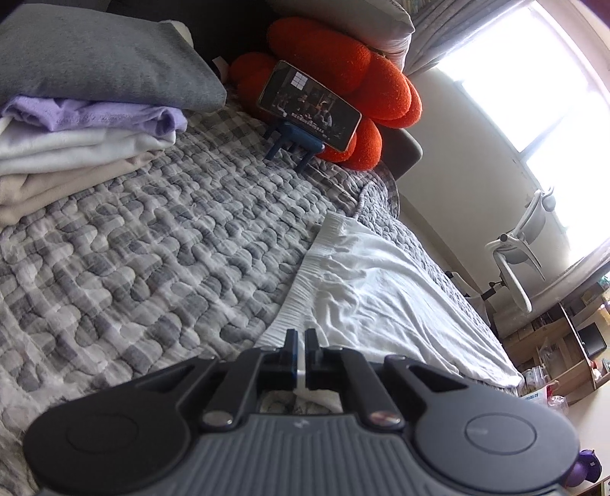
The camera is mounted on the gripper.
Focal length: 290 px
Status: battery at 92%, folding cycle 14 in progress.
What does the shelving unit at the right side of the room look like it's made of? Wood, or a wood-look material
Camera distance of the grey checked quilt seen at column 153, row 248? Close to 192 mm.
Would you say the white garment seen at column 381, row 298 is behind the point seen at column 343, row 76, depth-wise, from the camera's view? Write 1 for yes and 0 for no. 0
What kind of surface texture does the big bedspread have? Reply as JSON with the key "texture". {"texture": "quilted, with raised puffy patches"}
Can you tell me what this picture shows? A gripper reaches over a bed where a white garment is laid out, with a stack of folded cloths to the left, a phone on a stand playing a video, and a chair and shelves by a bright window.
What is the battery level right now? The battery is at 92%.
